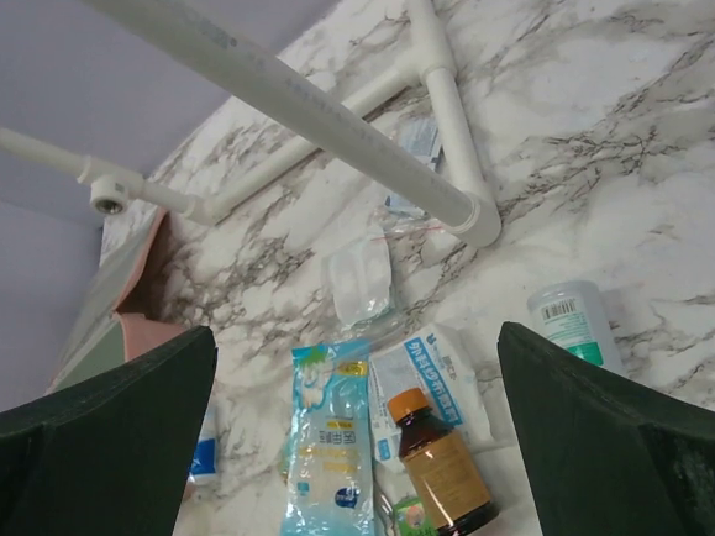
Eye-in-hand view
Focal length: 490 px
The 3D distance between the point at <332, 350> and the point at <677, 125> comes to 32 cm.
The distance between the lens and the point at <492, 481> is 34 cm.
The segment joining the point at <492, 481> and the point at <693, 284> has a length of 18 cm.
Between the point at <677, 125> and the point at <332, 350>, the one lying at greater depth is the point at <332, 350>.
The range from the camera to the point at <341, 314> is 45 cm.
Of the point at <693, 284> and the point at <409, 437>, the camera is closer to the point at <693, 284>.
